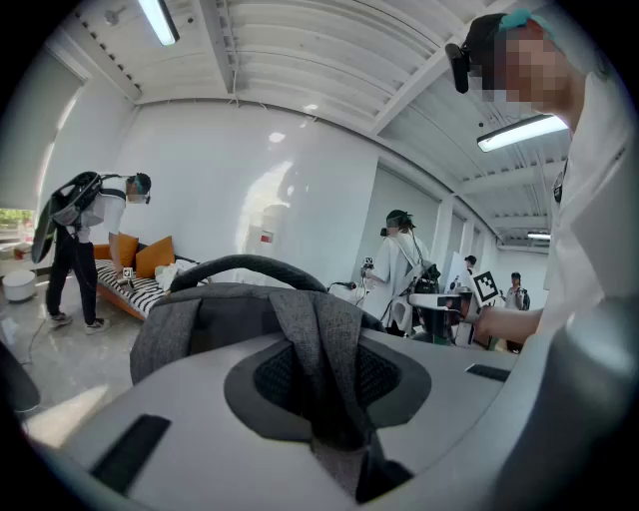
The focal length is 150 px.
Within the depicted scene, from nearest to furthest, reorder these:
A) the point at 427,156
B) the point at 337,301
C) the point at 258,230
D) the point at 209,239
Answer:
the point at 337,301, the point at 258,230, the point at 209,239, the point at 427,156

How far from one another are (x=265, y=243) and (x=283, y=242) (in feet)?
1.010

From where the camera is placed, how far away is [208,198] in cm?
139.5

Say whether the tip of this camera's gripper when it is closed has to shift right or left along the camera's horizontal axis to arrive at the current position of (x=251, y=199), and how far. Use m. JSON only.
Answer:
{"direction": "left", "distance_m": 0.765}

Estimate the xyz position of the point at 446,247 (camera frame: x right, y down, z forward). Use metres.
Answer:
(2.305, -0.138, 2.280)

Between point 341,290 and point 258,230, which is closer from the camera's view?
point 258,230

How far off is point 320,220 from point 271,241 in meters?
0.628

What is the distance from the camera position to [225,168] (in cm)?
140.1

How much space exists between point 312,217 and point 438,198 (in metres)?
2.440

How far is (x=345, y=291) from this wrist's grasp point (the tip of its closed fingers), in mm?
1366

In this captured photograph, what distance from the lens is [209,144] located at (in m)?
1.310

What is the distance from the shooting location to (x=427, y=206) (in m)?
2.268

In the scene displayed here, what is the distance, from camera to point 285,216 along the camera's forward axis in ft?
5.294

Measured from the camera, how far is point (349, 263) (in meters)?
1.846

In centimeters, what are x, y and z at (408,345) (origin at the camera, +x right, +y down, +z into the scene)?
(5.0, 5.2, 7.1)

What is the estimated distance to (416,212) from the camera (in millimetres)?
2202

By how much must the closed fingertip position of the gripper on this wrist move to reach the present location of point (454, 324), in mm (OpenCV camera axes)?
(286, 101, 137)

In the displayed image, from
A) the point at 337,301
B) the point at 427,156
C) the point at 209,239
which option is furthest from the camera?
the point at 427,156

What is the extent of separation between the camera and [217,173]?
4.548 ft

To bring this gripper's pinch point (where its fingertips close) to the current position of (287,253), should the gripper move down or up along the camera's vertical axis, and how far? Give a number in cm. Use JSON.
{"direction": "up", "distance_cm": 7.1}

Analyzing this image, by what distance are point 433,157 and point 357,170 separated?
1.279 m

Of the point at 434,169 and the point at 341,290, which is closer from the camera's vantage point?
the point at 341,290

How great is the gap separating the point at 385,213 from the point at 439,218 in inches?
53.00

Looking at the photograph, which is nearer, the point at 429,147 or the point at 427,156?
the point at 429,147

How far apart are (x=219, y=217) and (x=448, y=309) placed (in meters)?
1.899

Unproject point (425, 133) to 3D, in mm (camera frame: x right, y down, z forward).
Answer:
(1342, -1550, 1371)

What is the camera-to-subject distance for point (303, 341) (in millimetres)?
83
